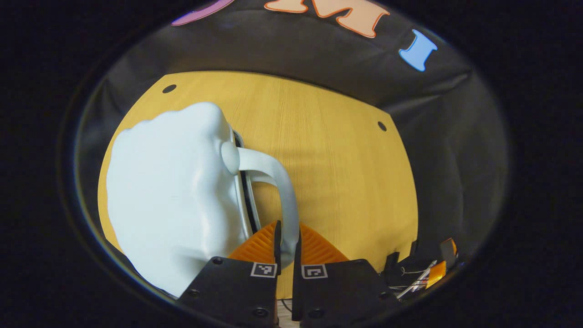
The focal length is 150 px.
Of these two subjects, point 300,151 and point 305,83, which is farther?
point 305,83

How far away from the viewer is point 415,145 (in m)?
0.611

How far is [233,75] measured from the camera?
15.25 inches

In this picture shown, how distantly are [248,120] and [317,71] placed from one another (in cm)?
32.8

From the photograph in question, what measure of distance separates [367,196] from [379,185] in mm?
68

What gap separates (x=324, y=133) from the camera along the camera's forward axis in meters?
0.380

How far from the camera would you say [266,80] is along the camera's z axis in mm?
413

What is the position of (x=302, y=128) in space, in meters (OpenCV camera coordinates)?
(0.030, -0.109, 0.365)

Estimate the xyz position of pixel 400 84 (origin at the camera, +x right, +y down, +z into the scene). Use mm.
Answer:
(449, -377, 377)

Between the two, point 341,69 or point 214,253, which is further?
point 341,69

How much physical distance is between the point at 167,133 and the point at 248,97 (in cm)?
28.2

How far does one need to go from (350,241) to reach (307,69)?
1.973 feet

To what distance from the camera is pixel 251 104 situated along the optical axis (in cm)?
35.4

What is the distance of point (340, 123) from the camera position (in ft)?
1.369

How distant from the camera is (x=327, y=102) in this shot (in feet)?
1.459

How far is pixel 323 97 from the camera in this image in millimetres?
451

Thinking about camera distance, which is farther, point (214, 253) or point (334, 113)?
point (334, 113)

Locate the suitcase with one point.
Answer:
(168, 196)
